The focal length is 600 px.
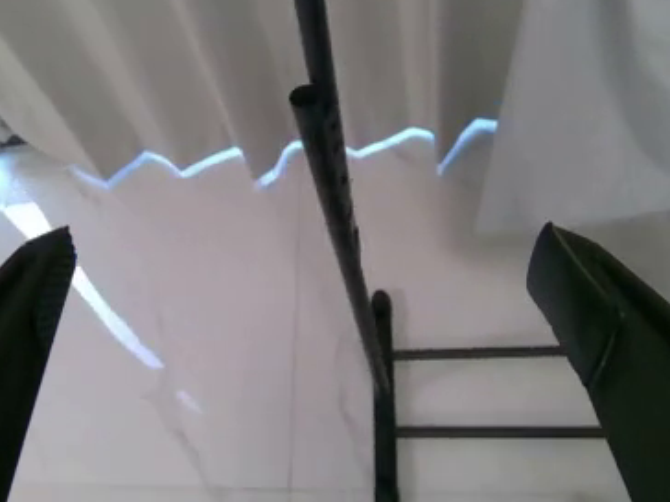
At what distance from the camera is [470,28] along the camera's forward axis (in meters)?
1.090

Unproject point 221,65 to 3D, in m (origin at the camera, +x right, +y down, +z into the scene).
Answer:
(-0.224, -0.365, 1.163)

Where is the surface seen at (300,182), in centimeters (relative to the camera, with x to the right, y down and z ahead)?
(-8.1, -15.4, 137.2)

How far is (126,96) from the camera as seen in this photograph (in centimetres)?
127.5

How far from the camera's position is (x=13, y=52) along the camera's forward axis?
3.645 ft

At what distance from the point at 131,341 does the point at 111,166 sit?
47.3 centimetres

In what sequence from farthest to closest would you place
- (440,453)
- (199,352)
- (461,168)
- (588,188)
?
(461,168)
(199,352)
(440,453)
(588,188)

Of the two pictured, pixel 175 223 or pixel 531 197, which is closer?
pixel 531 197

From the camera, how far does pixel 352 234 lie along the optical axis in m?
0.643

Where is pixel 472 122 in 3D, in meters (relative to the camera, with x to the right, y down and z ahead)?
(0.280, -0.269, 1.305)

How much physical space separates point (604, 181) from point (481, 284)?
20.90 inches

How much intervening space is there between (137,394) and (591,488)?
0.811m

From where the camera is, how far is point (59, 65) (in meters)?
1.180

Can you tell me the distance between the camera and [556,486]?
99.4 centimetres

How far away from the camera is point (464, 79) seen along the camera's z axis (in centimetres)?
118.8

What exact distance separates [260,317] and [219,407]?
0.650 feet

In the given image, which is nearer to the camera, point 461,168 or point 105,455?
point 105,455

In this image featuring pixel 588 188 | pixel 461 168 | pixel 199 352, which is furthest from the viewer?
pixel 461 168

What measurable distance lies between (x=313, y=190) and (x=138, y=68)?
1.484 feet

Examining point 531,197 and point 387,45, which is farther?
point 387,45

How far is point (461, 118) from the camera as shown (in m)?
1.282

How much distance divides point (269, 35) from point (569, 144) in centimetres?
68.8

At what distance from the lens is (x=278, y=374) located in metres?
1.141
